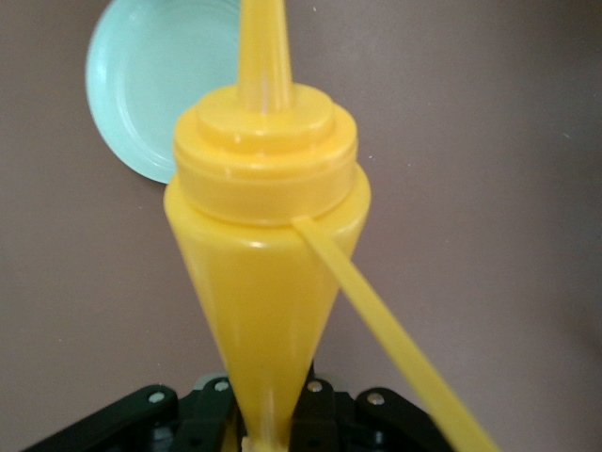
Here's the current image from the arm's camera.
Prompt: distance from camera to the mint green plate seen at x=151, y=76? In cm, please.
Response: 36.1 cm

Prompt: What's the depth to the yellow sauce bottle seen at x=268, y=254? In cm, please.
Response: 8.6 cm

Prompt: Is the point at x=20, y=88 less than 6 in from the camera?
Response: No

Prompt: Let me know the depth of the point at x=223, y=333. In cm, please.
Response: 10.1 cm

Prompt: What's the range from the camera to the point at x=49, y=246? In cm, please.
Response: 40.3 cm

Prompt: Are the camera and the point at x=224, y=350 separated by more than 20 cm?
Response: No

